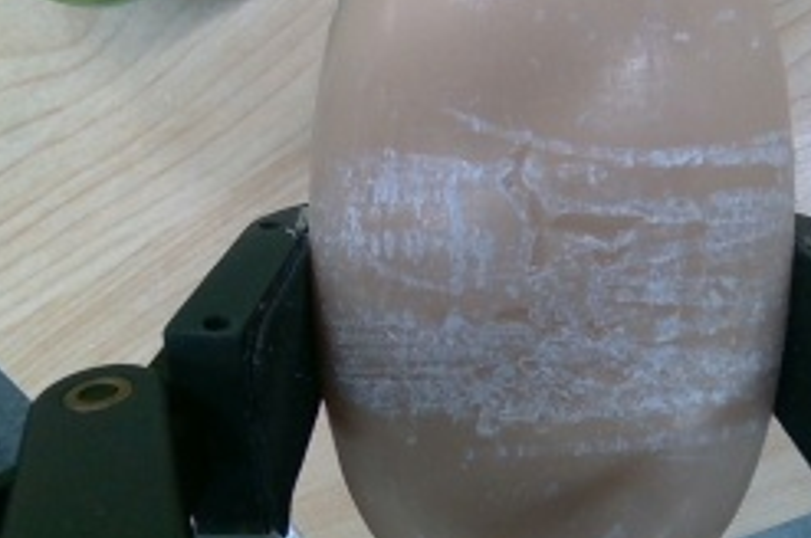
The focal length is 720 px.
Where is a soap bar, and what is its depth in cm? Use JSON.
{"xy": [556, 195], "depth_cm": 6.6}
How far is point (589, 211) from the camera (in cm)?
6.6
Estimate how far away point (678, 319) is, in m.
0.070
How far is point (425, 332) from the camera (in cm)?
7.1
